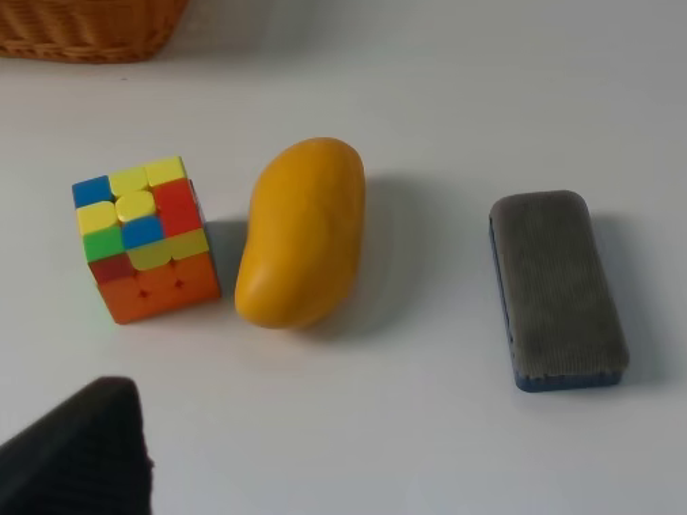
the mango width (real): 6 cm
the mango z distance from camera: 40 cm
